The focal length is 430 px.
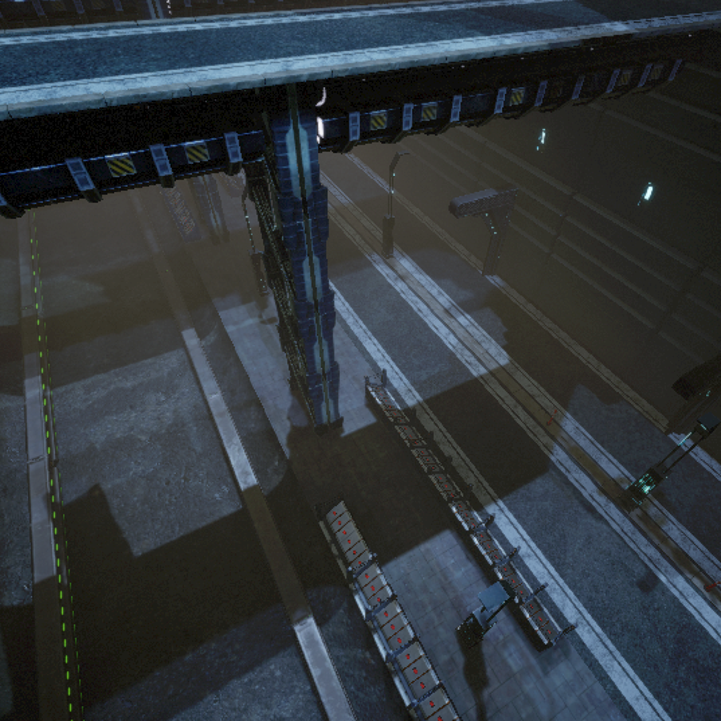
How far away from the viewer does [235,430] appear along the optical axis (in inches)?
695

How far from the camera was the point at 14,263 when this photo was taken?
2660 cm

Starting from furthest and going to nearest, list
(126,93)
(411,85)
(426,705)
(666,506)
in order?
1. (666,506)
2. (426,705)
3. (411,85)
4. (126,93)

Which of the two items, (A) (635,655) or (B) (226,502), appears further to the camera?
(B) (226,502)

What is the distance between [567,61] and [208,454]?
17.4 m

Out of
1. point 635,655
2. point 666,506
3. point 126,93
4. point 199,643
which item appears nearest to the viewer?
point 126,93

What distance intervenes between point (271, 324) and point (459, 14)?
554 inches

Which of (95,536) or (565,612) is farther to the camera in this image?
(95,536)

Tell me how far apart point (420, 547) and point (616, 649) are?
630 cm

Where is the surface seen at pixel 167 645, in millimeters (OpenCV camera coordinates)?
(-5917, 8795, 13131)

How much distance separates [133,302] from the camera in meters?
24.4

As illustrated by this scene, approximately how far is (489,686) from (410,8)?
61.1 feet

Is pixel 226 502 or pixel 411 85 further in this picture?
pixel 226 502

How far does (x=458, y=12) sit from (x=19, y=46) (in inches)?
397

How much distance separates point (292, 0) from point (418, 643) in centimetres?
2618

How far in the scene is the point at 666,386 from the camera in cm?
1700

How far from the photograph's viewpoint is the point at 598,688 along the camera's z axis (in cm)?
1112

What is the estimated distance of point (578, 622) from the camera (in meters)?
12.2

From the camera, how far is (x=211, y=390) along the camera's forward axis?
19138mm

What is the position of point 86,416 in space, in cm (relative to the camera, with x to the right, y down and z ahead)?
(-1175, 250, 1915)

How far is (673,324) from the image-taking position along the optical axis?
621 inches

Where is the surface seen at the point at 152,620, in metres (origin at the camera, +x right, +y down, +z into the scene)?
(-6.57, 8.30, 13.60)

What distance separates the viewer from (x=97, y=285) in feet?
83.5
